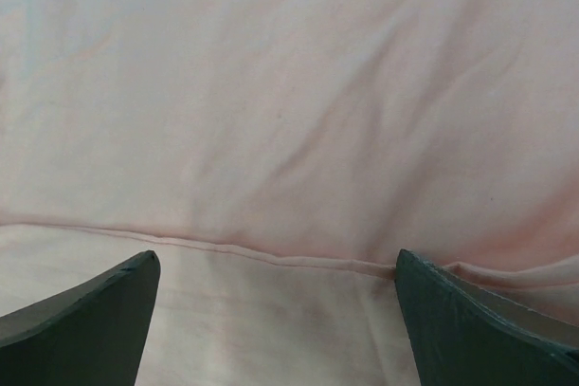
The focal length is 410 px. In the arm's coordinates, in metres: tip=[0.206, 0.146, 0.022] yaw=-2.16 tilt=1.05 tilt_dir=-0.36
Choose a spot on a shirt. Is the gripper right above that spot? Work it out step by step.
Shirt: at (280, 127)
Going straight down, the gripper lands at: (292, 261)
Gap right in the picture: about -0.005 m
Gap up in the picture: about 0.056 m
Picture right, in the arm's axes = (cos(yaw), sin(yaw)) = (cos(-2.16), sin(-2.16)) = (-0.556, -0.831)
Picture up, in the arm's axes = (-sin(yaw), cos(yaw)) = (0.831, -0.556)
Move = gap right * picture right + gap up * picture up = -0.005 * (-0.556, -0.831) + 0.056 * (0.831, -0.556) = (0.049, -0.027) m
Target = tip + move = (0.206, 0.146) + (0.049, -0.027) = (0.255, 0.119) m
Length of the move = sqrt(0.049^2 + (-0.027)^2) = 0.056 m
Lined up (within 0.02 m)? 0.056 >= 0.02, so no
